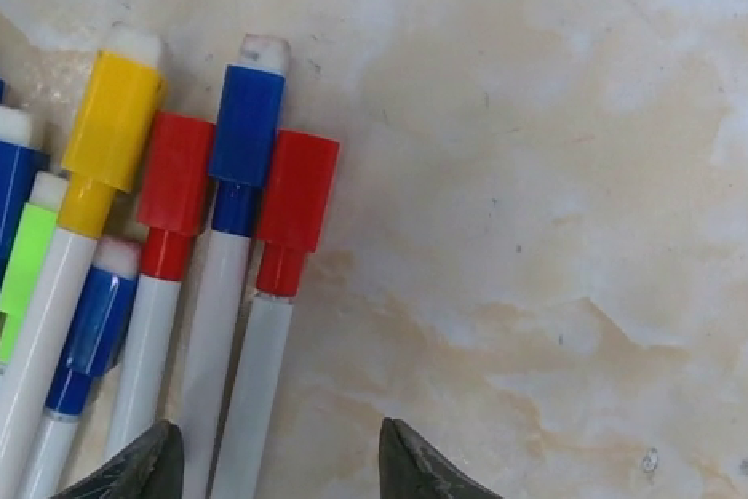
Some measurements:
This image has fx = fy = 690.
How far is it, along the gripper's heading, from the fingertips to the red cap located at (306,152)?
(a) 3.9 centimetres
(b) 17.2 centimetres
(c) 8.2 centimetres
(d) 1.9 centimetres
a

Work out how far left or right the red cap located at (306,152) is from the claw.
right 0.5 centimetres

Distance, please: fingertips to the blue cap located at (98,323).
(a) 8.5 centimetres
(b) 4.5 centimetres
b

